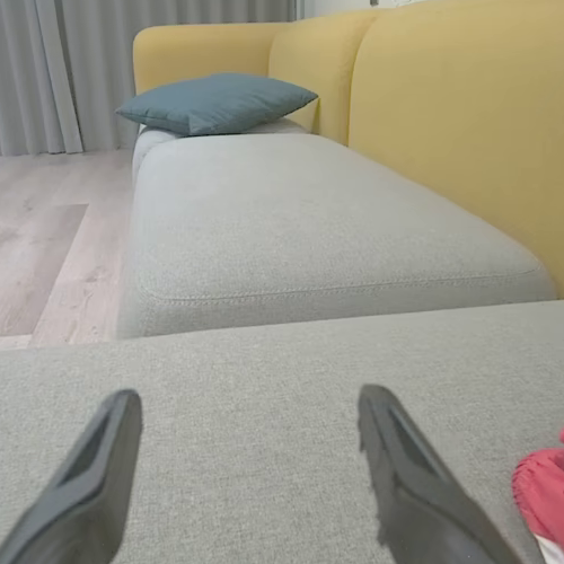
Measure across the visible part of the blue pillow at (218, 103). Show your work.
True span ~ 65.5 cm
Endpoints: (117, 110), (316, 97)
Span in the image = sqrt((316 - 117)**2 + (110 - 97)**2) = 199 px
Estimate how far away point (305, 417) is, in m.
0.347
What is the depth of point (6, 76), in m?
3.252
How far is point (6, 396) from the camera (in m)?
0.397
